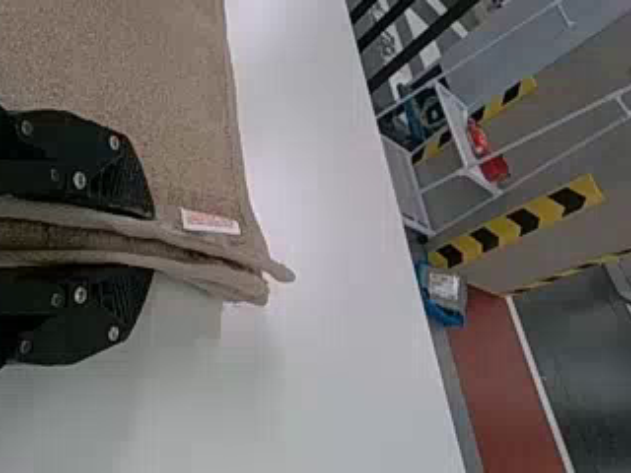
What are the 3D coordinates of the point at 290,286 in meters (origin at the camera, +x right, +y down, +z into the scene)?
(-0.016, 0.032, 0.275)

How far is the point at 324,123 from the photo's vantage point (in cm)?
40.3

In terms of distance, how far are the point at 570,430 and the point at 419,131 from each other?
1996 millimetres

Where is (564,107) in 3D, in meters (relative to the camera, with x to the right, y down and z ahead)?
(1.105, -0.574, 1.925)

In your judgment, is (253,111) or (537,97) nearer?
(253,111)

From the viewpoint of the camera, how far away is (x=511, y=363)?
8.000 ft

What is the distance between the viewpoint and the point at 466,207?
2.114 metres

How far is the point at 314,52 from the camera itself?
46.0 cm

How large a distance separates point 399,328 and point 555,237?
2012mm

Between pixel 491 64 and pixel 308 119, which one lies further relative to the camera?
pixel 491 64

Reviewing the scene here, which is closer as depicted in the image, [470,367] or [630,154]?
[630,154]

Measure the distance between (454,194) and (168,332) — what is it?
2139 millimetres

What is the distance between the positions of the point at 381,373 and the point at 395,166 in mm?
2054

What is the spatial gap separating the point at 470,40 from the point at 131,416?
269.0 centimetres

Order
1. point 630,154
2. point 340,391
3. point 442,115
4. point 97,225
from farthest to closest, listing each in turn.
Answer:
point 442,115
point 630,154
point 340,391
point 97,225

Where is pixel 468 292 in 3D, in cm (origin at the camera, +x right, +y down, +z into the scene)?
(86.2, 31.9, 245.4)

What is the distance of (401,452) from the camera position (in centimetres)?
27.5

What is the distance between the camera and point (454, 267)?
2.192 m

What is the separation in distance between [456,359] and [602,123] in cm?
119.9

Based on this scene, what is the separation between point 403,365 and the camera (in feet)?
1.042

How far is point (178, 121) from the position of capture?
0.863ft

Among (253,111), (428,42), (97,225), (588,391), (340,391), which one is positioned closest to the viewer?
(97,225)

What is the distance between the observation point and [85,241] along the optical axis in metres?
0.184
